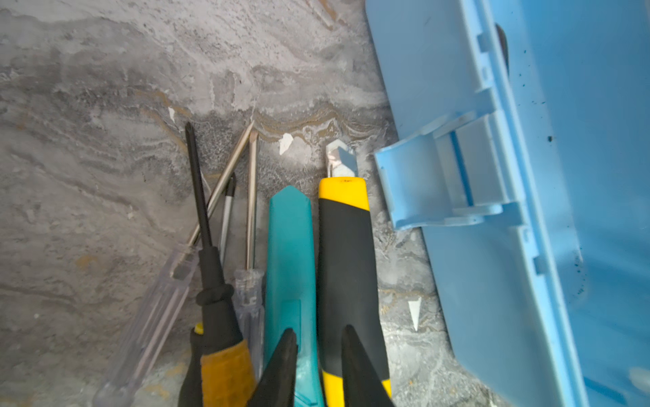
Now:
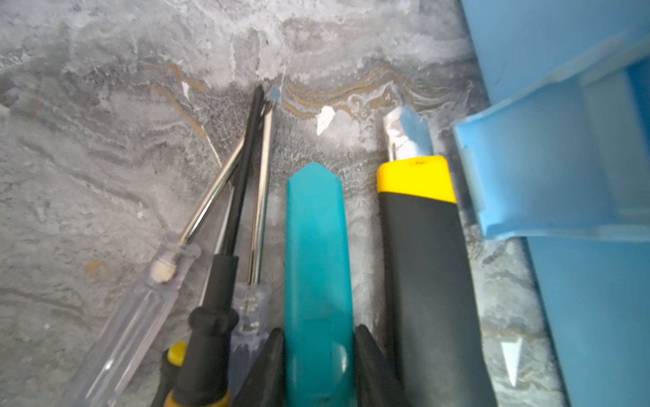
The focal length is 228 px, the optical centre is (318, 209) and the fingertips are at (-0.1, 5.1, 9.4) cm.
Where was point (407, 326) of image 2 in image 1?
[330, 293]
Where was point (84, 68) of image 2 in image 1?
[76, 89]
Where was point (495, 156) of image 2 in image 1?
[399, 175]
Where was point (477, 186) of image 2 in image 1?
[389, 195]
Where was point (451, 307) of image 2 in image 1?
[360, 280]
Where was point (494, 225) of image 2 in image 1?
[400, 220]
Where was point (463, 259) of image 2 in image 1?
[370, 247]
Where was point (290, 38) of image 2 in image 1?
[259, 80]
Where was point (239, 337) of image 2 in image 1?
[242, 308]
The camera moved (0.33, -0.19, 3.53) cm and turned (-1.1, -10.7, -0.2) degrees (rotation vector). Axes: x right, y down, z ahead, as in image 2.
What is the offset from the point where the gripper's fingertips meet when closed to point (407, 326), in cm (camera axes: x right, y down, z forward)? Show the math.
Same point in image 1: (330, 293)
Lens distortion: small
Corrected for the turn = (330, 293) rotated by (1.1, 10.7, 0.2) degrees = (373, 290)
Disparity in y = 290 - 326 = -36 px
Pixels from centre = 290 - 209 = 81 px
Depth = (focal length × move down - pixels from centre × move ahead) / disparity = (228 × (-0.19) - 81 × 3.53) / (-36) = (-43.32 - 285.93) / (-36) = -329.25 / (-36) = 9.1 cm
Right of the camera ≈ 3.6 cm
Down from the camera ≈ 4.3 cm
Offset = (right, down, depth) - fingertips = (3.6, 4.3, 9.1) - (-0.1, 5.1, 9.4) = (3.7, -0.8, -0.3) cm
Would closing now pinch that exact spot? maybe
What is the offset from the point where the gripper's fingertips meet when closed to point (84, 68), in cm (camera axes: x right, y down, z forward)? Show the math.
Same point in image 1: (76, 89)
Lens distortion: small
Corrected for the turn = (76, 89) rotated by (1.1, 10.7, 0.2) degrees = (151, 102)
Disparity in x = 151 - 84 = 67 px
Pixels from centre = 151 - 318 = -167 px
Depth = (focal length × move right - pixels from centre × move ahead) / disparity = (228 × 0.33 - (-167) × 3.53) / 67 = (75.24 - (-589.51)) / 67 = 664.75 / 67 = 9.9 cm
Right of the camera ≈ -10.2 cm
Down from the camera ≈ -5.8 cm
Offset = (right, down, depth) - fingertips = (-10.2, -5.8, 9.9) - (-0.1, 5.1, 9.4) = (-10.1, -10.9, 0.5) cm
Would closing now pinch that exact spot? no
